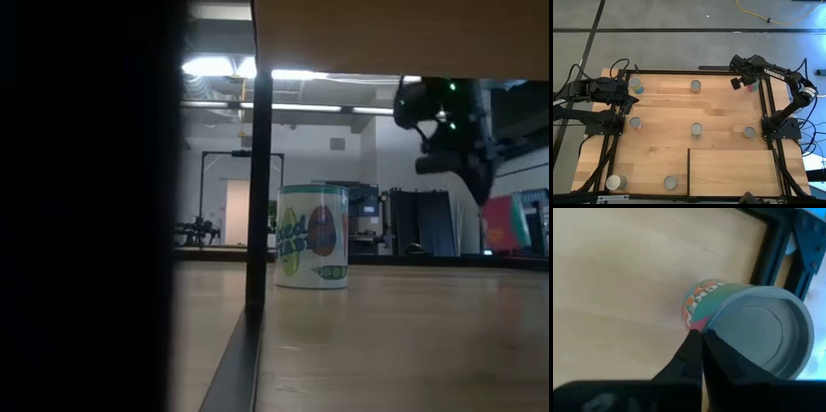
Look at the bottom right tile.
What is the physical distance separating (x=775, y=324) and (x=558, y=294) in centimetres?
18.3

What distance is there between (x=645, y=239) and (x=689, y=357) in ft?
0.517

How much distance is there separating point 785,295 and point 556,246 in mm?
186

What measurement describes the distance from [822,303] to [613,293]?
303mm

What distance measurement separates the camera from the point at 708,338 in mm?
91

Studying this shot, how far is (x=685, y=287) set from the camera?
22.2 cm

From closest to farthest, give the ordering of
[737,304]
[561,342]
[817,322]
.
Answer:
[737,304] < [561,342] < [817,322]

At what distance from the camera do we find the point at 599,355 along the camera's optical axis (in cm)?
20.0

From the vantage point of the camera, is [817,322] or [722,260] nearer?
[722,260]

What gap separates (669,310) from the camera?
8.68 inches

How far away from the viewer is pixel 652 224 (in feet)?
0.636

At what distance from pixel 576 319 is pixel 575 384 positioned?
176mm

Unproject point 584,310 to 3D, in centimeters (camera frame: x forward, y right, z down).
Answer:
(18.6, -10.2, 0.1)

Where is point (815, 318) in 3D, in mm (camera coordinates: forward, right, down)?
(312, 194, 13)

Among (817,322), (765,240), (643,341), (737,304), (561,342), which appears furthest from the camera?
(817,322)

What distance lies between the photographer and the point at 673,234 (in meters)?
0.204

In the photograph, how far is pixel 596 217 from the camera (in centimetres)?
17.3

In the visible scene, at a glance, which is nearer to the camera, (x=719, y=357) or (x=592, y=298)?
(x=719, y=357)

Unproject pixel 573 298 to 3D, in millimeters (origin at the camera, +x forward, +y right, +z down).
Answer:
(180, -110, -11)

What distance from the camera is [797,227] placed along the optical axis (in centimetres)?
23.6

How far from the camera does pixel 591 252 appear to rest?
17.8cm

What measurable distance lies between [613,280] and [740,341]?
13.4 centimetres

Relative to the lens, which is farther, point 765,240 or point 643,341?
point 765,240
